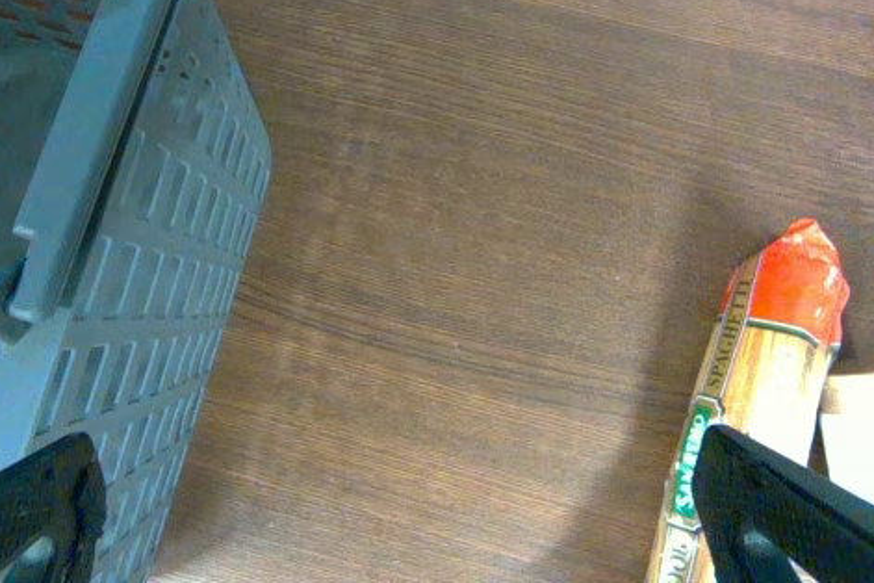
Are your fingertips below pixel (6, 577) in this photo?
no

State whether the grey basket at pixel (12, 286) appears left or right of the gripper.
left

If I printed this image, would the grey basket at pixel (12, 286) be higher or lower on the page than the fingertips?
higher

